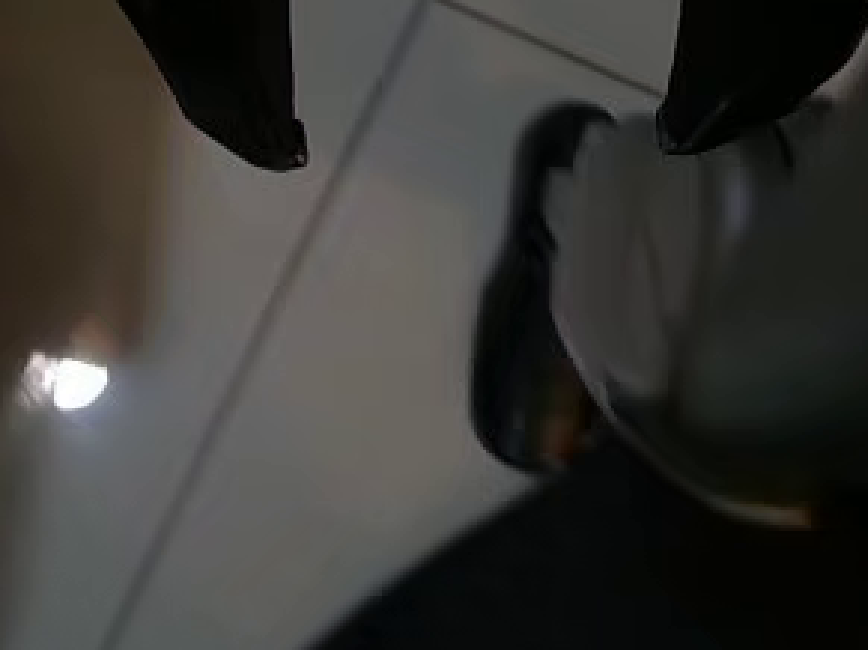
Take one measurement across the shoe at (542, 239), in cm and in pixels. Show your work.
Actual span: about 18.1 cm
Endpoints: (529, 472), (550, 112)
Span in the image = sqrt((550 - 529)^2 + (472 - 112)^2) = 361 px
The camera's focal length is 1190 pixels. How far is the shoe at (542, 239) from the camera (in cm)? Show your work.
Depth = focal length * actual span / span in the image = 1190 * 18.1 / 361 = 59.7 cm
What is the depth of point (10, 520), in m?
0.560
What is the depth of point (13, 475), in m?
0.563
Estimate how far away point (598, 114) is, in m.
0.596
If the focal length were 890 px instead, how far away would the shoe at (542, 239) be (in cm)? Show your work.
Depth = focal length * actual span / span in the image = 890 * 18.1 / 361 = 44.6 cm
